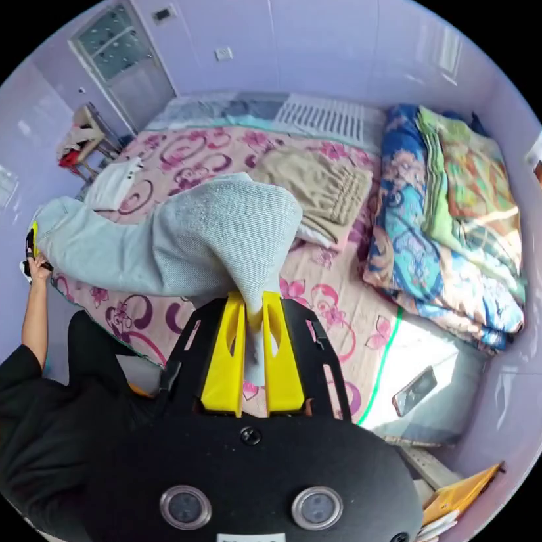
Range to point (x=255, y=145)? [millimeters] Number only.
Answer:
742
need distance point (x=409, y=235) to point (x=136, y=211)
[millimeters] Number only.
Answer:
996
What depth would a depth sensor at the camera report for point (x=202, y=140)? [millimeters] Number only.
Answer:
780
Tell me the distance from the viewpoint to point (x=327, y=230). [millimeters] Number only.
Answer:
521
